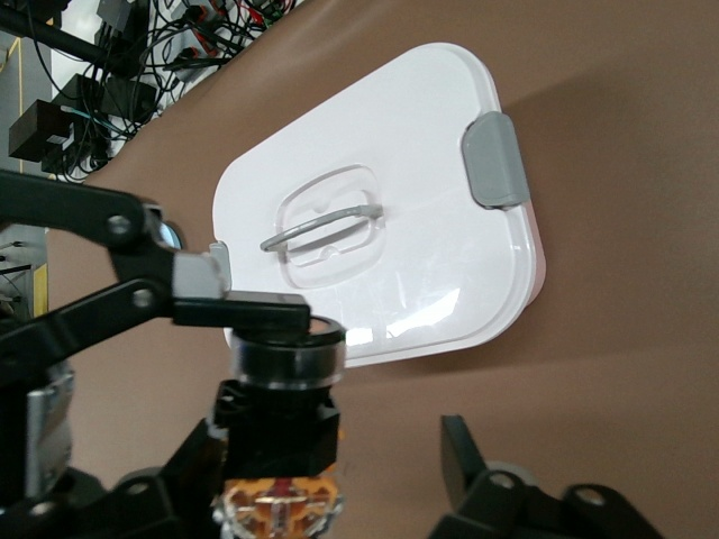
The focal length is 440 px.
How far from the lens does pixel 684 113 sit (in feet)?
1.166

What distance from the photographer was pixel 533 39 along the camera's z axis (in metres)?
0.433

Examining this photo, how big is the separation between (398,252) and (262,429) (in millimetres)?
208

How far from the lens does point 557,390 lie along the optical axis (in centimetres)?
40.1

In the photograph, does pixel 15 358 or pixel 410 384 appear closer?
pixel 15 358

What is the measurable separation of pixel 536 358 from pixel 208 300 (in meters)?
0.347

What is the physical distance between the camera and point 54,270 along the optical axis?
1193mm

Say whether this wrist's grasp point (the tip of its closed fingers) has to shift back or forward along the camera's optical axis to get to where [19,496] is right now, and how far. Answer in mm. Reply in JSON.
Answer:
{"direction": "back", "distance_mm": 20}

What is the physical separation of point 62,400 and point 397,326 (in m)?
0.223

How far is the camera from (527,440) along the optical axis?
1.356 feet

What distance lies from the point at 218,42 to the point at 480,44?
0.488 metres

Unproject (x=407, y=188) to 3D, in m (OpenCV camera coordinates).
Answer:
(0.034, -0.064, 0.333)

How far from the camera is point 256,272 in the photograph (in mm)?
430

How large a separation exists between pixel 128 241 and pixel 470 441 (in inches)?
5.14

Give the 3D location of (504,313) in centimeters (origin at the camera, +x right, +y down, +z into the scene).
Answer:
(9.4, 2.8, 28.5)

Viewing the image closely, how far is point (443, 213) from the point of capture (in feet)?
1.028

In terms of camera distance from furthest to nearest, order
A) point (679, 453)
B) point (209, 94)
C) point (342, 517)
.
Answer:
point (209, 94) > point (342, 517) > point (679, 453)

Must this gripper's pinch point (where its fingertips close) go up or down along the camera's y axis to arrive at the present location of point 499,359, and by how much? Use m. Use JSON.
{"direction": "down", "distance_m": 0.029}

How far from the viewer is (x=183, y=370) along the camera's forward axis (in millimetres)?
771

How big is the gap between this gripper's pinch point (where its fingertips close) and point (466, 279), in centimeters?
16.8

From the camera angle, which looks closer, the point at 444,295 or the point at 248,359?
the point at 248,359

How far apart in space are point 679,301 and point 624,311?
4.0 centimetres

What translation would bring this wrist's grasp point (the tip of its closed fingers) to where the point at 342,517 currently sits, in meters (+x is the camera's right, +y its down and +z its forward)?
(-0.014, 0.245, 0.372)

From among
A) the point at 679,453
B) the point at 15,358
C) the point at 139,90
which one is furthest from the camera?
the point at 139,90

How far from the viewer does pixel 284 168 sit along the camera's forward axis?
16.45 inches

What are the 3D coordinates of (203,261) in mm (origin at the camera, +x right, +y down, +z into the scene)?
(-59, -4, 160)

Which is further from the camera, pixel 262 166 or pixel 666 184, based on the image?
pixel 262 166
